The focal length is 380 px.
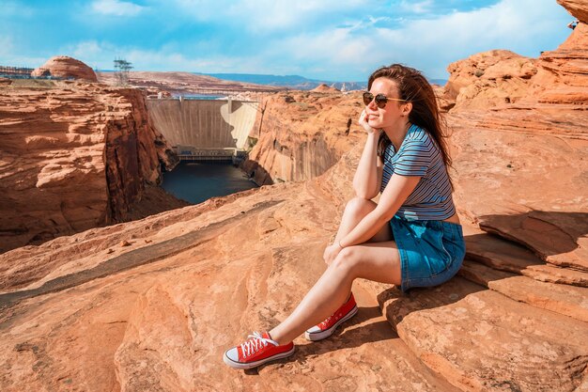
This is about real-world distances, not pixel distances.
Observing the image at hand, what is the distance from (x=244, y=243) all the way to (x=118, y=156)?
19.1 meters

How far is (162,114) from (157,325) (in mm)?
46904

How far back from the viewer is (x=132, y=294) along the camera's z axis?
474cm

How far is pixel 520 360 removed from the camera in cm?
229

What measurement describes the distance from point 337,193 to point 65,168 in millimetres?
17029

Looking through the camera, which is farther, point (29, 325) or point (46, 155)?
point (46, 155)

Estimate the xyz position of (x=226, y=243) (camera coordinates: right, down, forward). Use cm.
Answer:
(-118, 84, 662)

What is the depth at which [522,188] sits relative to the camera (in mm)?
4469

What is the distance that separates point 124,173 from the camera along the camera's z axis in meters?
23.2

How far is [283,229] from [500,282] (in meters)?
3.90

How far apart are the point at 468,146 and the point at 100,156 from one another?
743 inches

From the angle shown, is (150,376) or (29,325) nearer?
(150,376)

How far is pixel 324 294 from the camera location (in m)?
2.62

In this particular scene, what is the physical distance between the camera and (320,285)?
8.65 feet

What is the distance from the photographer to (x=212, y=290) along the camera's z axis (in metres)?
4.05

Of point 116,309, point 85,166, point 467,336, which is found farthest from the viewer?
point 85,166

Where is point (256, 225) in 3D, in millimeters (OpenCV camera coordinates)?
(-695, 545, 7090)

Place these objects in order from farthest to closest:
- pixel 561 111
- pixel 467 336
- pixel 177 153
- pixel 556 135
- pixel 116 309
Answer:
pixel 177 153 → pixel 561 111 → pixel 556 135 → pixel 116 309 → pixel 467 336

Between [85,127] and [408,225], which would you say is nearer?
[408,225]

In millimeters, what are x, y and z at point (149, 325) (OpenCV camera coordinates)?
(-1379, 1240, 3621)

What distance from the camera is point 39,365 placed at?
336 cm

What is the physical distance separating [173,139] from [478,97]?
133ft

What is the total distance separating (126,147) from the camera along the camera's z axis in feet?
80.2
